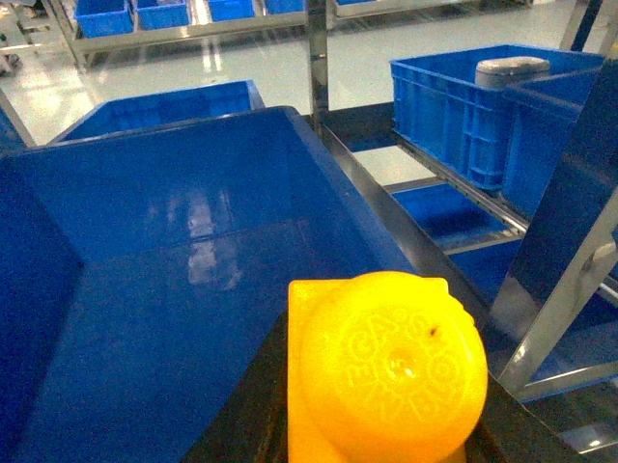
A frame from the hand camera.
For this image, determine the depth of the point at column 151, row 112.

approximately 86.9 centimetres

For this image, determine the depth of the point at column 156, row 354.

approximately 41.5 centimetres

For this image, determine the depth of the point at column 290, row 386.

approximately 7.2 centimetres

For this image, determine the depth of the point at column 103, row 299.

approximately 48.5 centimetres

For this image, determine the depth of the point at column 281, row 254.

approximately 52.2 centimetres

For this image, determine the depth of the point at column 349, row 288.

approximately 6.9 centimetres

